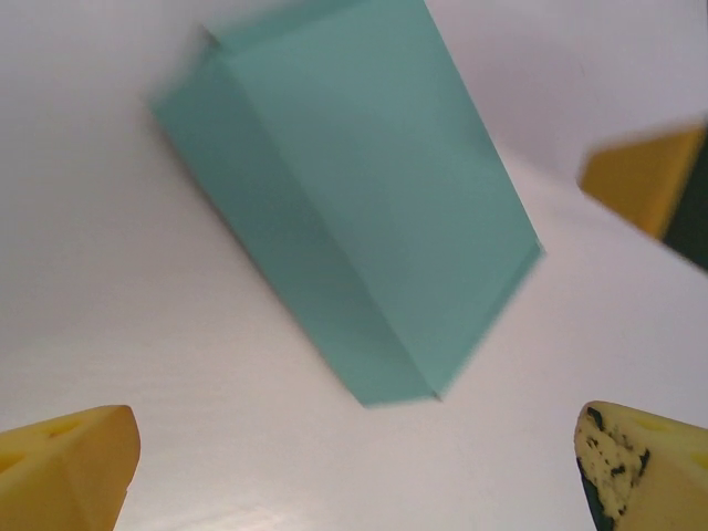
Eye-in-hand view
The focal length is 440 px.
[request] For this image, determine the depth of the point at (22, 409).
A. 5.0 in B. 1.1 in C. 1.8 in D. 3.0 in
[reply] A
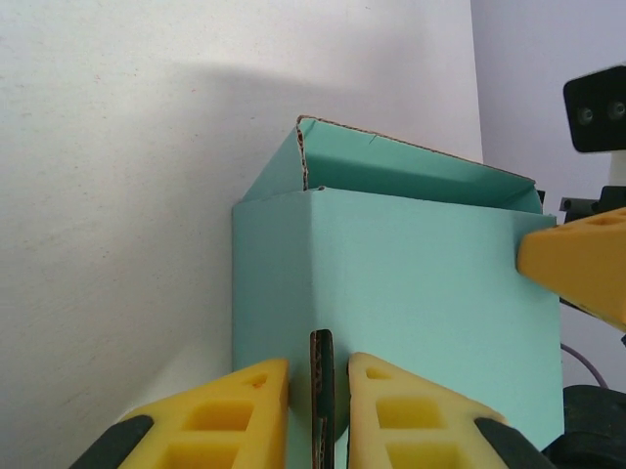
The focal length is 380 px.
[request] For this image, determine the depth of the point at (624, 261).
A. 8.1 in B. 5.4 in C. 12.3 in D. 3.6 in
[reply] B
